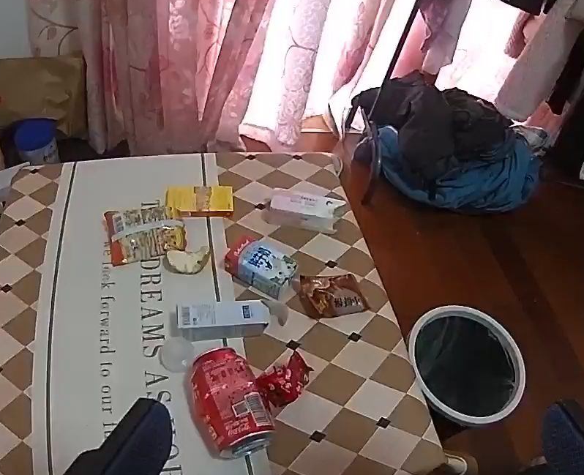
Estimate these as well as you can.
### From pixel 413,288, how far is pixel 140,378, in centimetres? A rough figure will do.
Approximately 88 cm.

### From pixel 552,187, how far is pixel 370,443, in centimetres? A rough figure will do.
Approximately 164 cm.

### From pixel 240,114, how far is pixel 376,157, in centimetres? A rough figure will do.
Approximately 43 cm.

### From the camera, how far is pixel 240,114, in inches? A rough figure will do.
Approximately 52 in.

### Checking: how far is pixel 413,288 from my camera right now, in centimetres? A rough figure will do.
Approximately 120 cm.

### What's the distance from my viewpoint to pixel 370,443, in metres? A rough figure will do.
Approximately 0.47 m.

